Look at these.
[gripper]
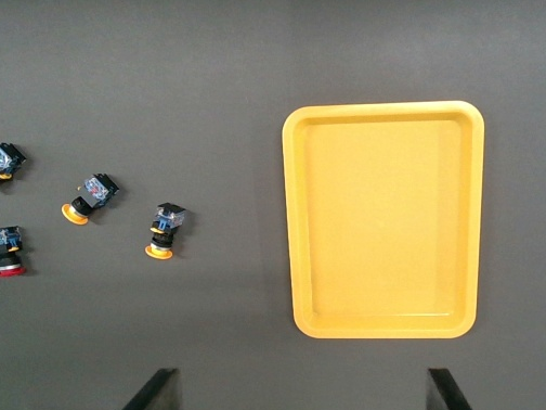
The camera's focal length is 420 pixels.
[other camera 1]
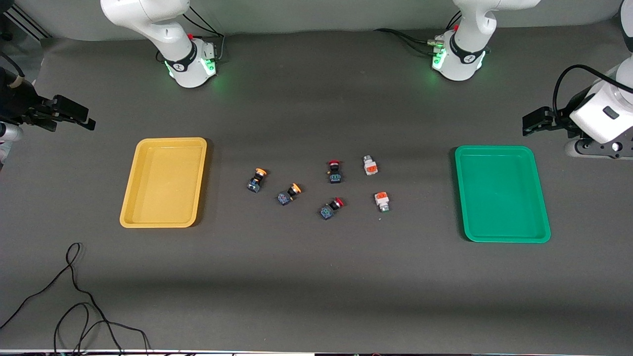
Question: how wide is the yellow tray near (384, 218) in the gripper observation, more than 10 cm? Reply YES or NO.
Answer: YES

